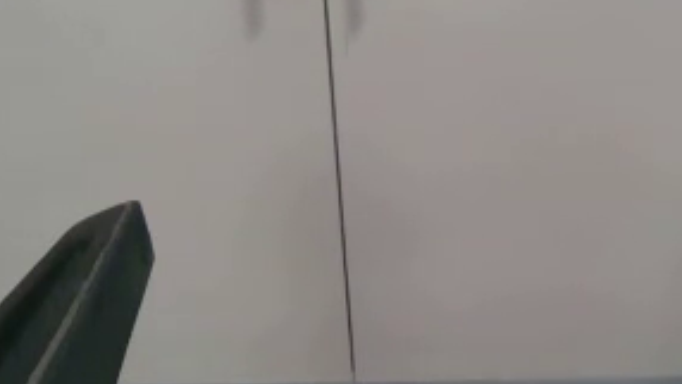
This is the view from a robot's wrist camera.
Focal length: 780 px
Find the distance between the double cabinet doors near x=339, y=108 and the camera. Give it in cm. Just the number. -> 71.1
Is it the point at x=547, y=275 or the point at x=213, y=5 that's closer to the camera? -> point at x=213, y=5
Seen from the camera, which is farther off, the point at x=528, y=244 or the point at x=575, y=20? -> point at x=528, y=244
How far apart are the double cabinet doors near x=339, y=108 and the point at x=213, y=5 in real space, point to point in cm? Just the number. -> 13.9
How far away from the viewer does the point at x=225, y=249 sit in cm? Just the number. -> 79.7
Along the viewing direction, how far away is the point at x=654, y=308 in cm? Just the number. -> 83.3
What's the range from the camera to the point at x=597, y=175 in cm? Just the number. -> 74.3
